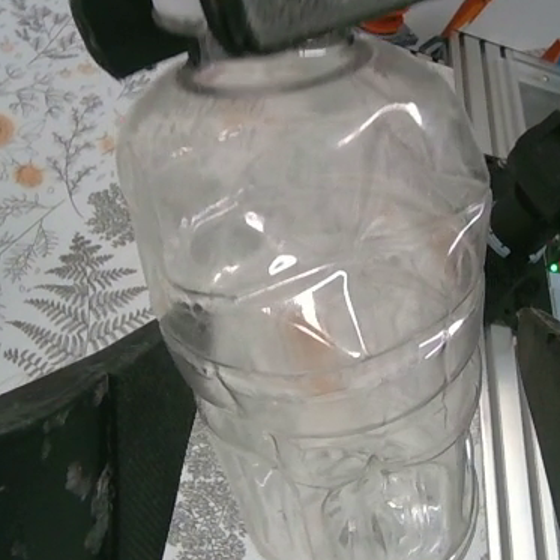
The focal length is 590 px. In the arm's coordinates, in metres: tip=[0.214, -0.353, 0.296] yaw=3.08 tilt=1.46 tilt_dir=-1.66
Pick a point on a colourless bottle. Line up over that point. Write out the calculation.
Colourless bottle: pixel (316, 334)
Spot straight below the gripper: (234, 508)
Gap right in the picture ≈ -0.021 m, after correcting for the viewing angle (in raw pixels, the point is right of the landing spot)
Gap up in the picture ≈ -0.029 m, after correcting for the viewing angle (in raw pixels, the point is above the landing spot)
Picture right, in the arm's axes = (cos(yaw), sin(yaw)) = (cos(3.08), sin(3.08)) = (-0.998, 0.062)
Picture up, in the arm's axes = (-sin(yaw), cos(yaw)) = (-0.062, -0.998)
Move = gap right * picture right + gap up * picture up = -0.021 * (-0.998, 0.062) + (-0.029) * (-0.062, -0.998) = (0.023, 0.028) m
Target = tip + move = (0.214, -0.353) + (0.023, 0.028) = (0.237, -0.325) m
Length of the move = sqrt(0.023^2 + 0.028^2) = 0.036 m
Lined up to begin with (within 0.02 m)? 0.036 >= 0.02, so no
